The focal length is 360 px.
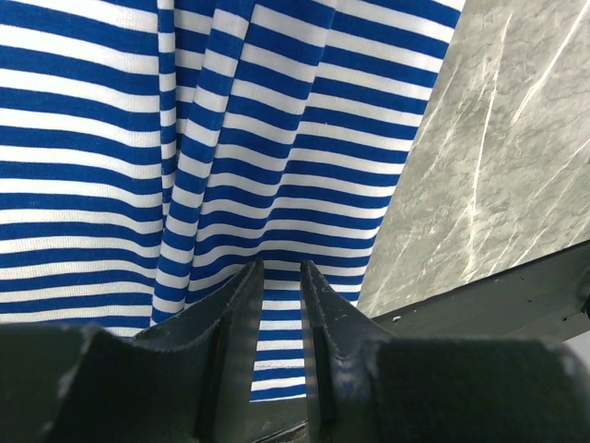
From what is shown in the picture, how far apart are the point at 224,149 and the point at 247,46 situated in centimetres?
3.3

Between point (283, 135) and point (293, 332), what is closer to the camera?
point (283, 135)

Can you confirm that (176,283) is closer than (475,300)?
Yes

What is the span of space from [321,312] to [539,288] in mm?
251

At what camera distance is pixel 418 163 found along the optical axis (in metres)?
0.16

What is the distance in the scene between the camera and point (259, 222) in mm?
137

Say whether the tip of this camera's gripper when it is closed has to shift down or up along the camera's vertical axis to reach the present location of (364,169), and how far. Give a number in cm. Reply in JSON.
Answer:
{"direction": "up", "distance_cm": 3.8}

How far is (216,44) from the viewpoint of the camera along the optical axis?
0.334 ft

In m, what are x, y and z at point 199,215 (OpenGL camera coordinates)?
(-0.034, 0.003, -0.129)

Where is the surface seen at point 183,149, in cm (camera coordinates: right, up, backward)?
(-3.5, 2.3, -11.4)

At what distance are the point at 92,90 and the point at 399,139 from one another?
10.1cm

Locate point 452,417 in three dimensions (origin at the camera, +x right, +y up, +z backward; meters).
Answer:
(0.013, -0.016, -0.029)

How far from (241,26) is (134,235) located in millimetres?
77

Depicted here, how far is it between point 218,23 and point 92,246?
8.4cm

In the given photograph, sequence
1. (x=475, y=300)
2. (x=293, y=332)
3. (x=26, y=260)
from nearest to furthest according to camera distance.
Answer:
(x=26, y=260), (x=293, y=332), (x=475, y=300)

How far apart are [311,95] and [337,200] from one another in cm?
4.1

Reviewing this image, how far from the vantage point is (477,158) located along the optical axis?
0.17m

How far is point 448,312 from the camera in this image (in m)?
0.23

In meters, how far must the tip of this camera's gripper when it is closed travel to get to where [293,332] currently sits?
0.04

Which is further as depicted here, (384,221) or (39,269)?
(384,221)

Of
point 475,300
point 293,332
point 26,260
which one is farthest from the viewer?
point 475,300

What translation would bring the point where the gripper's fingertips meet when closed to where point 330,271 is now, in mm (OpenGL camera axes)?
(22, -3, -7)

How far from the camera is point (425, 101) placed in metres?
0.13

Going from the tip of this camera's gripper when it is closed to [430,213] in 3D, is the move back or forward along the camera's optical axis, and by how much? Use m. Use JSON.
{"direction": "forward", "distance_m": 0.029}

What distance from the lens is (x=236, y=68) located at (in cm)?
10.9

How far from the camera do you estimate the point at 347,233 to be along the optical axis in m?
0.15

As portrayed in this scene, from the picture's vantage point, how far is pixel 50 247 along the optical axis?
119 millimetres
